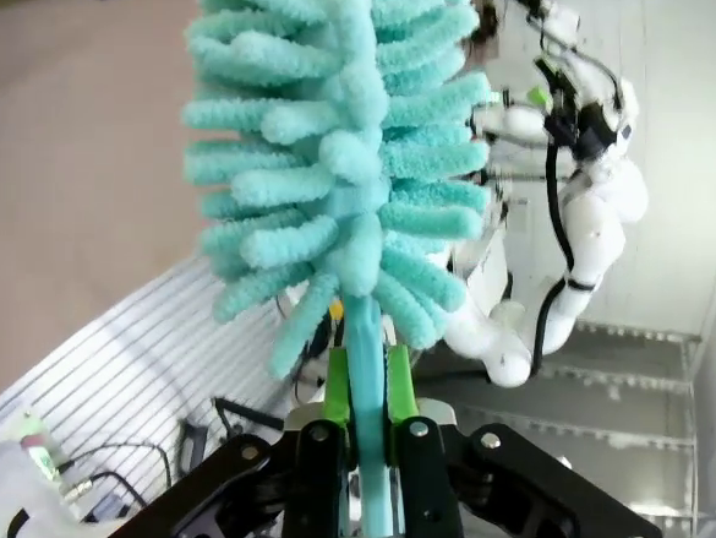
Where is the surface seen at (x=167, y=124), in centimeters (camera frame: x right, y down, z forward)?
(-27.6, -20.7, 57.8)

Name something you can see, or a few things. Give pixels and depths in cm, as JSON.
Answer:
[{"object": "fluffy teal duster", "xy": [344, 151], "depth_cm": 9.2}]

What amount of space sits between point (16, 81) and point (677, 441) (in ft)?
12.393

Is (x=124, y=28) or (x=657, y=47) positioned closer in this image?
(x=124, y=28)

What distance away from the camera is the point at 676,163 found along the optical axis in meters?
2.775

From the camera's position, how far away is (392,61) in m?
0.095

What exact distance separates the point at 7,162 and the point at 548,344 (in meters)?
1.011

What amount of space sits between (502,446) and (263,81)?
0.104 meters

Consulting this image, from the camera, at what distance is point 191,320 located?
0.834 meters

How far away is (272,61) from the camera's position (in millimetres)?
88

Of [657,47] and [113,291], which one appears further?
[657,47]

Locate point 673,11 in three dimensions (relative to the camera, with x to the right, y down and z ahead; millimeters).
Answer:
(2252, -1852, 2211)

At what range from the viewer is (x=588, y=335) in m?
3.738

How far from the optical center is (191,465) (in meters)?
0.815

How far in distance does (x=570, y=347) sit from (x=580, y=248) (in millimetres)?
3417

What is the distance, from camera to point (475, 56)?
212.6 cm

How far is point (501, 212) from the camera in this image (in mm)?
2687

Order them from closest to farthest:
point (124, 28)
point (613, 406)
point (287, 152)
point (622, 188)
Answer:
point (287, 152) → point (124, 28) → point (622, 188) → point (613, 406)
